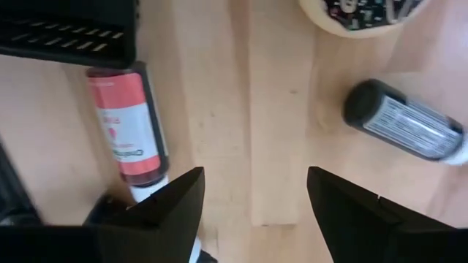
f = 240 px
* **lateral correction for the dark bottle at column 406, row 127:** right
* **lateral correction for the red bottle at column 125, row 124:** left
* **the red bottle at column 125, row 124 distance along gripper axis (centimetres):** 3.8
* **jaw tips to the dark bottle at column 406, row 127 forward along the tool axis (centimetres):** 4.6
